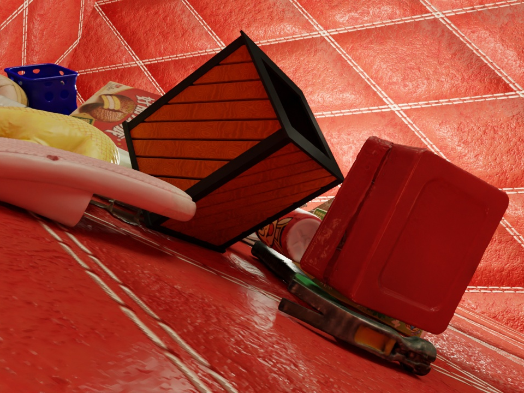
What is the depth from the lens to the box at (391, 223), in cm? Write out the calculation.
Edges: (441, 157), (367, 307)
Real span parallel to the image plane ≈ 16.4 cm
Span in the image = √((441 - 367)² + (307 - 157)²) = 167 px
Focal length ≈ 500 px
Distance = focal length × real span / span in the image = 500 × 16.4 / 167 = 49.1 cm
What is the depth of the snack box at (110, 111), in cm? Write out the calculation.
Edges: (154, 93), (119, 147)
Real span parallel to the image plane ≈ 9.9 cm
Span in the image = √((154 - 119)² + (147 - 93)²) = 64 px
Distance = focal length × real span / span in the image = 500 × 9.9 / 64 = 77.3 cm
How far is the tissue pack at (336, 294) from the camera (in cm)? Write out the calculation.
Edges: (315, 209), (418, 336)
Real span parallel to the image plane ≈ 21.4 cm
Span in the image = √((418 - 315)² + (336 - 209)²) = 164 px
Distance = focal length × real span / span in the image = 500 × 21.4 / 164 = 65.2 cm
